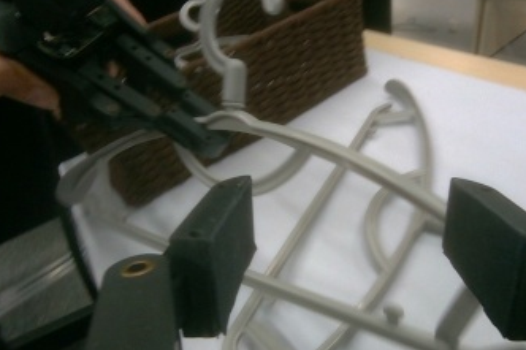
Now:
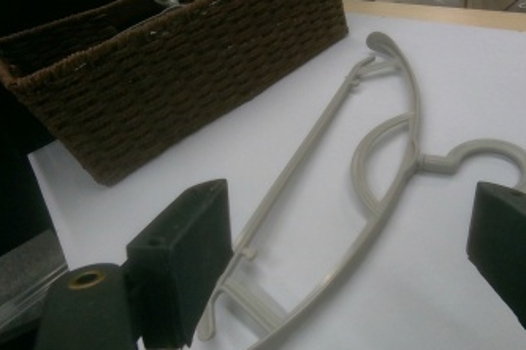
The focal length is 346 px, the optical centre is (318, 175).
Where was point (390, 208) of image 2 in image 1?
[399, 264]
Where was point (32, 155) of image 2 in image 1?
[62, 165]
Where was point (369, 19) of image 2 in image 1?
[388, 59]
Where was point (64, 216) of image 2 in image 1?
[93, 235]
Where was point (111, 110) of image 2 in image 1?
[146, 141]
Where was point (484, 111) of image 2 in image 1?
[490, 174]
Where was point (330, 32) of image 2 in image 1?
[350, 72]
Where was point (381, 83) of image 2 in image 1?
[396, 131]
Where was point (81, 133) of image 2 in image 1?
[117, 161]
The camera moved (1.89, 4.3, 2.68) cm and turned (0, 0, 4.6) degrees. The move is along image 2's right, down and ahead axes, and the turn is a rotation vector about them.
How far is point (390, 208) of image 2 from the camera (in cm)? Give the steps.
In image 1: (399, 264)
Lens distortion: small
Corrected for the turn = (399, 264) rotated by (0, 0, -4.6) degrees = (406, 257)
Shift in y = 257 − 208 = 49 px
Pixels from centre = 257 − 175 = 82 px
Depth = (focal length × move down − pixels from centre × move ahead) ÷ shift = (346 × 4.3 − 82 × 2.68) ÷ 49 = (1487.8 − 219.76) ÷ 49 = 1268.04 ÷ 49 = 25.9 cm
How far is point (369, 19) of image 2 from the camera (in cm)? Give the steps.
In image 1: (388, 59)
Lens distortion: small
Corrected for the turn = (388, 59) rotated by (0, 0, -4.6) degrees = (378, 54)
Shift in y = 54 − 19 = 35 px
Pixels from centre = 54 − 175 = -121 px
Depth = (focal length × move down − pixels from centre × move ahead) ÷ shift = (346 × 4.3 − (-121) × 2.68) ÷ 35 = (1487.8 − (-324.28)) ÷ 35 = 1812.08 ÷ 35 = 51.8 cm
